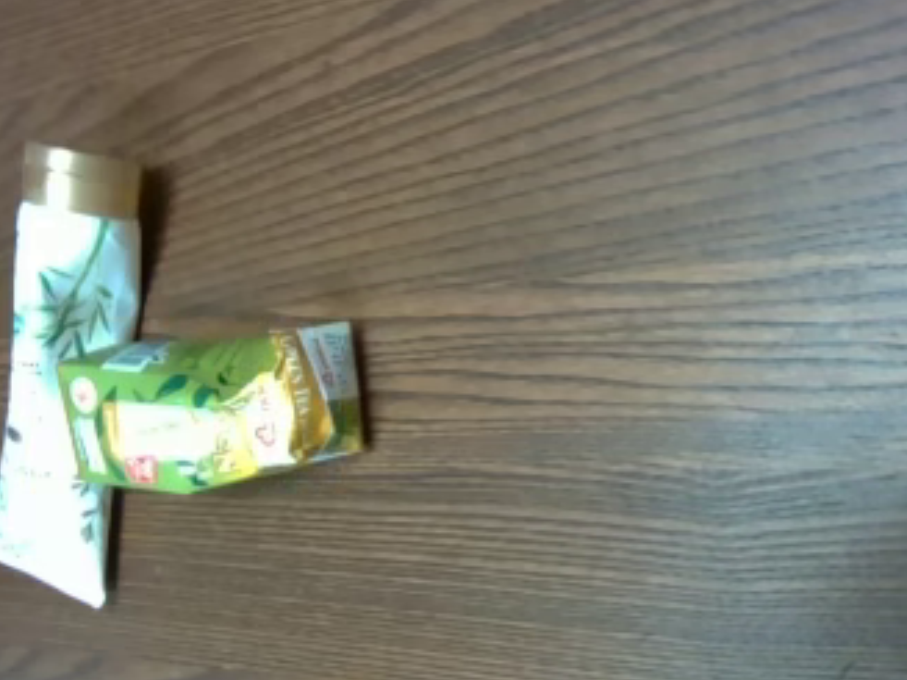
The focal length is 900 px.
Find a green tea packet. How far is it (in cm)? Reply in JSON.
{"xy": [201, 417], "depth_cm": 35.4}
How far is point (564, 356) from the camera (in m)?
0.34
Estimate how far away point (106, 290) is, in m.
0.41
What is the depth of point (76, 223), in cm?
39.5
